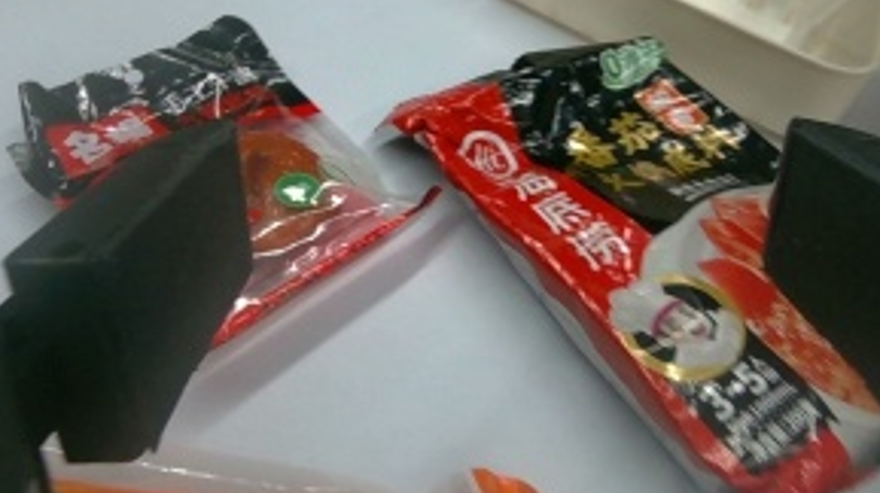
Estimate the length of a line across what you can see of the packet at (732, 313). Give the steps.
Real size ≈ 21.8 cm
Edge pixels: (517, 57), (866, 472)
Apparent size = √((866 - 517)² + (472 - 57)²) = 542 px
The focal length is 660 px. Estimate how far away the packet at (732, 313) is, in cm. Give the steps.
Depth = focal length × real size / apparent size = 660 × 21.8 / 542 = 26.5 cm
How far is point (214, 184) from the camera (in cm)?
8.3
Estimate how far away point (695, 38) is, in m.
0.329
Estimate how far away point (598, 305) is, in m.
0.213
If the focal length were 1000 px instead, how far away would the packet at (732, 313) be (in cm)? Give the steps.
Depth = focal length × real size / apparent size = 1000 × 21.8 / 542 = 40.2 cm
